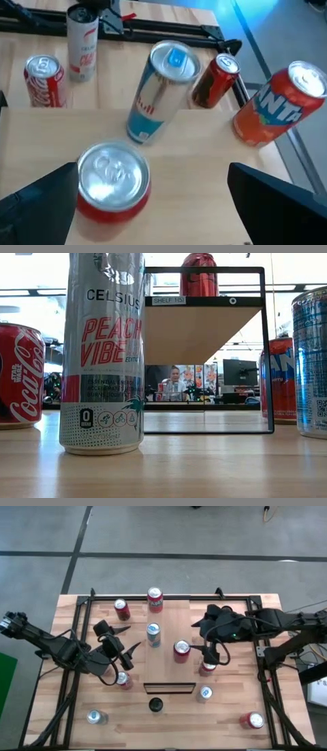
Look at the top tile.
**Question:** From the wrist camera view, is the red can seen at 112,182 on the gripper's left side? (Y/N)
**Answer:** Y.

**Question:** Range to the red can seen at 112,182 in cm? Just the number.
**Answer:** 17.9

